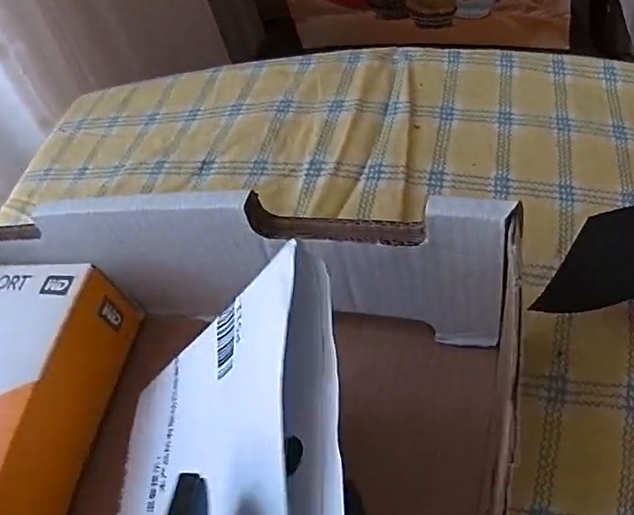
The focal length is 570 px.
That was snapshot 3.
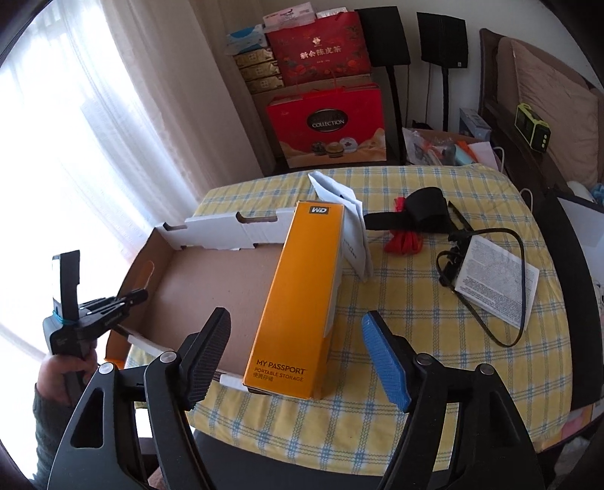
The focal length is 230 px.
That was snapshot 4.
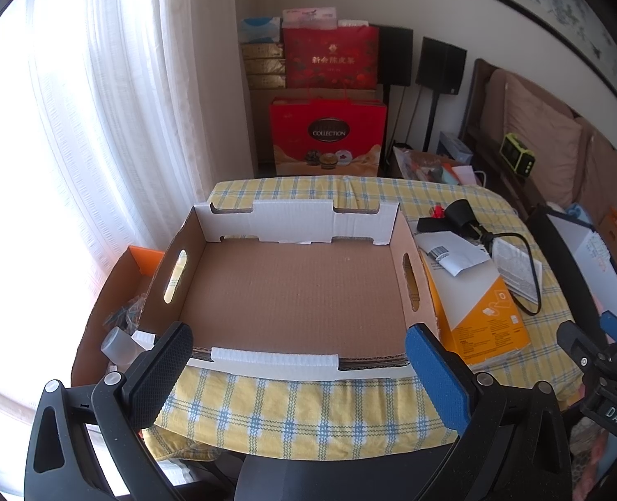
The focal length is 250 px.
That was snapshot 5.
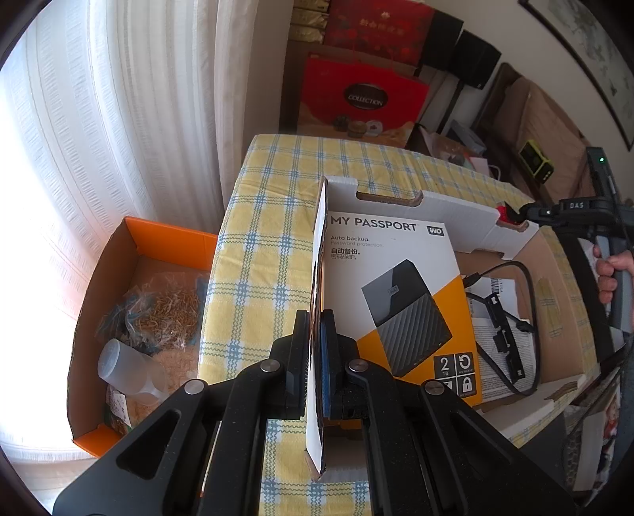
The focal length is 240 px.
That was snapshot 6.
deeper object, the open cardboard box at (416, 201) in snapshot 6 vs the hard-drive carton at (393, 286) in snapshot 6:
the open cardboard box
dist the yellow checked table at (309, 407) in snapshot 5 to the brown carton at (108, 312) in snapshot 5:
389 mm
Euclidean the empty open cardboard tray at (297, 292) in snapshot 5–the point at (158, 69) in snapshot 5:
394 mm
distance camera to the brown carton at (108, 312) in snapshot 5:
340 mm
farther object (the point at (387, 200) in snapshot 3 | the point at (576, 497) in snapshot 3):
the point at (387, 200) in snapshot 3
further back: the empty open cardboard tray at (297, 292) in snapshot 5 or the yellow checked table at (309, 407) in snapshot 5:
the empty open cardboard tray
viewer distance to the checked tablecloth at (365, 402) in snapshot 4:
165 mm
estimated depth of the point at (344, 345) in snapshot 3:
197 mm
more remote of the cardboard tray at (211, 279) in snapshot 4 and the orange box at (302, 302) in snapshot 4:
the cardboard tray
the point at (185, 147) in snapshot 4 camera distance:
406 mm
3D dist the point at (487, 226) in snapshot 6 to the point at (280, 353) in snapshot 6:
218 mm
